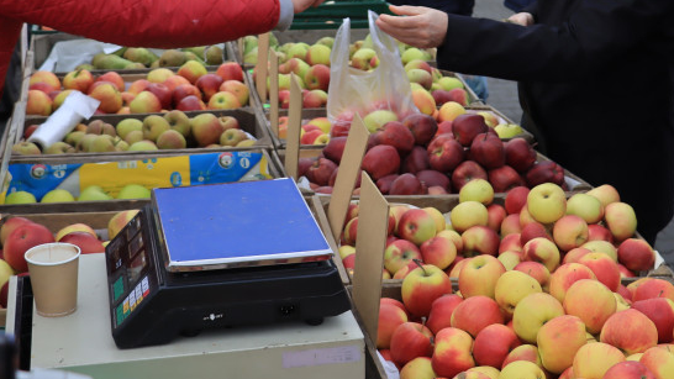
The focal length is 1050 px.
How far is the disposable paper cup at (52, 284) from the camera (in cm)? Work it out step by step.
Endpoints: (52, 242), (52, 317)
Actual size: about 14.5 cm
Size in pixels = 317 - 242 = 75 px
Distance from the camera = focal length * actual size / size in pixels = 1050 * 14.5 / 75 = 203.0 cm
